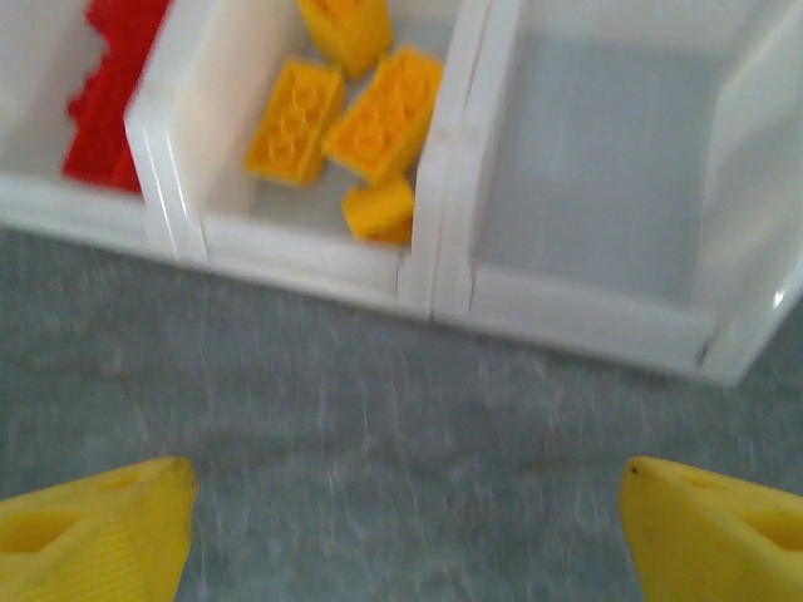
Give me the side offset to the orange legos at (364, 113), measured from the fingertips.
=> left 2.0 centimeters
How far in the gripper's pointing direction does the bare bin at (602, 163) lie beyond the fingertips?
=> around 17.9 centimeters
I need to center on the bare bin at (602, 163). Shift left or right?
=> right
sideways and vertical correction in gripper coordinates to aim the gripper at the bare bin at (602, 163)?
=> right 9.7 centimeters and up 2.6 centimeters
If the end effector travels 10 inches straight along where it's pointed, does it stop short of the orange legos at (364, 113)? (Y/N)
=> N
